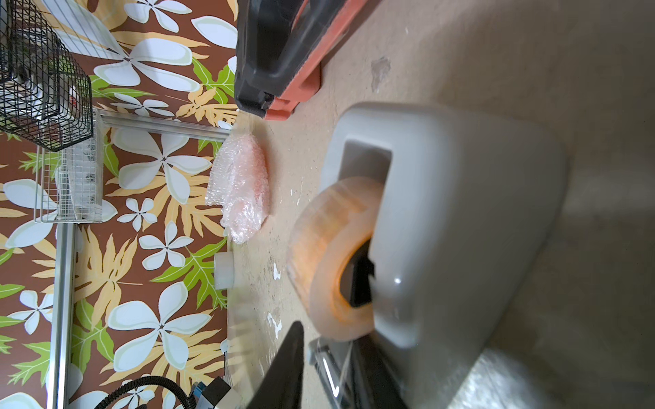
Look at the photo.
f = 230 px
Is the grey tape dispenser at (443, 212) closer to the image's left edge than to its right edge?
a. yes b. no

b.

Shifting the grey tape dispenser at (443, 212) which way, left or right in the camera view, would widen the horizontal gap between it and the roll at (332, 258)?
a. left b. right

b.

